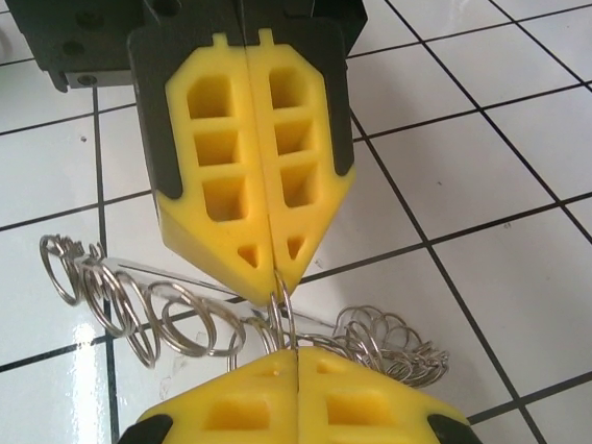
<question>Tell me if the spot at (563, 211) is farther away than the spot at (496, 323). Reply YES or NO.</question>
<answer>YES.</answer>
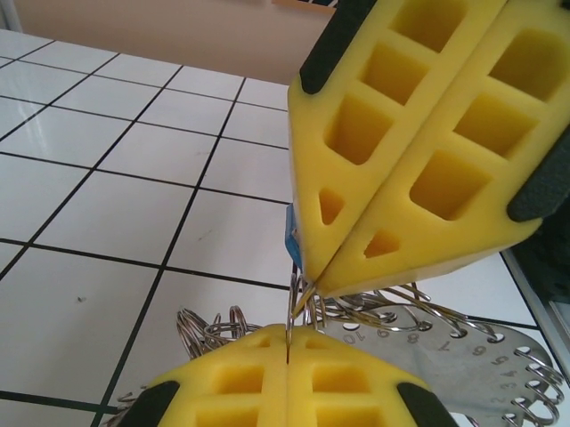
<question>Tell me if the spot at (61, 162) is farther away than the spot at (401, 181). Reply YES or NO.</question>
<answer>YES.</answer>
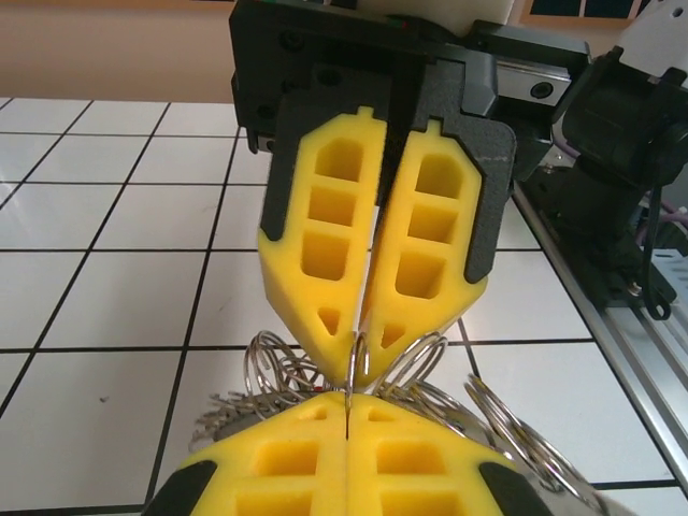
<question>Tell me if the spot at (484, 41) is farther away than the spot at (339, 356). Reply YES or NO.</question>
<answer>YES.</answer>
